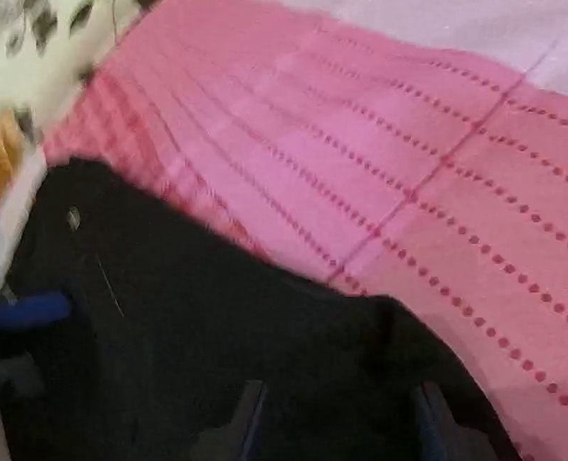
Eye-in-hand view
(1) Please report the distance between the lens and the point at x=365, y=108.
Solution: It's about 20.2 centimeters away.
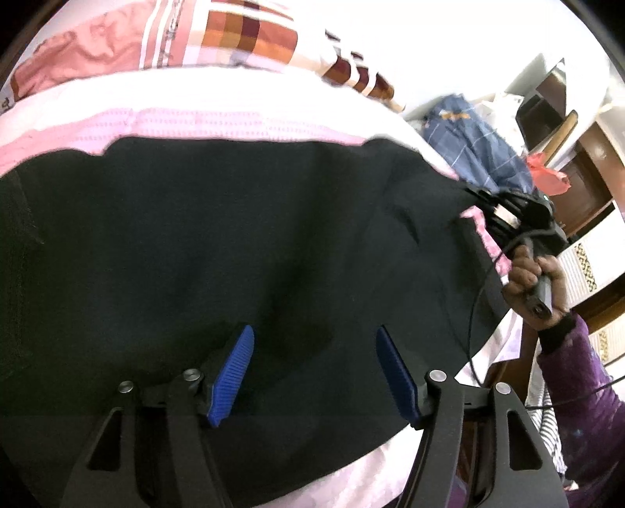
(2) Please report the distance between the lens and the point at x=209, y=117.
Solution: It's about 21.2 centimeters away.
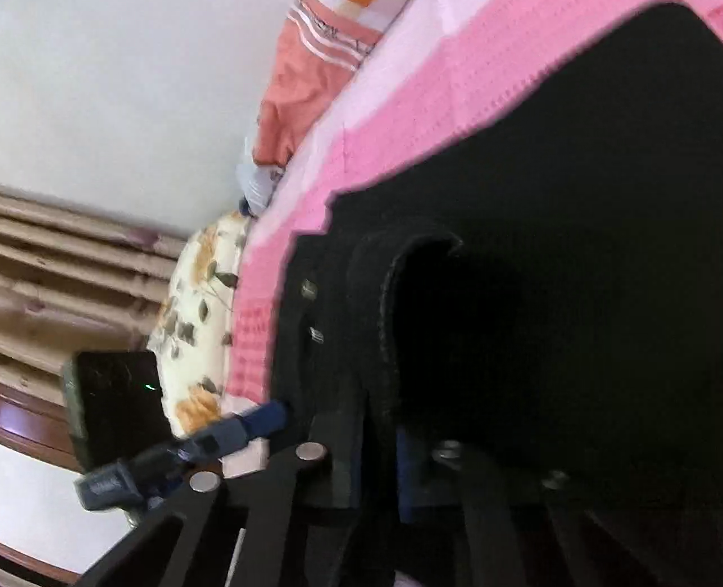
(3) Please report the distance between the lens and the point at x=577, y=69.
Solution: It's about 10.7 centimeters away.
